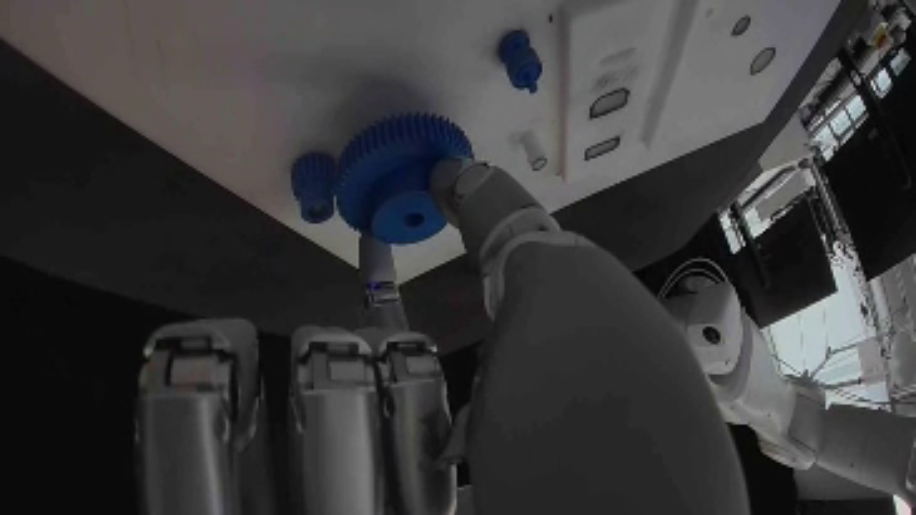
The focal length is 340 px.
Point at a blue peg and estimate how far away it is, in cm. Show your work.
Position in the image: (518, 59)
Edges: (507, 34), (533, 91)
Size in the image = √((533 − 507)² + (91 − 34)²) = 63 px
Physical size ≈ 2.2 cm
Depth = focal length × physical size ÷ size in the image = 340 × 2.2 ÷ 63 = 11.9 cm
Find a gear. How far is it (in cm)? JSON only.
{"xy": [397, 169], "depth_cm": 13.6}
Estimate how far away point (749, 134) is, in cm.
25.4
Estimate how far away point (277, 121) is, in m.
0.117
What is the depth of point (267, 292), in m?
0.238
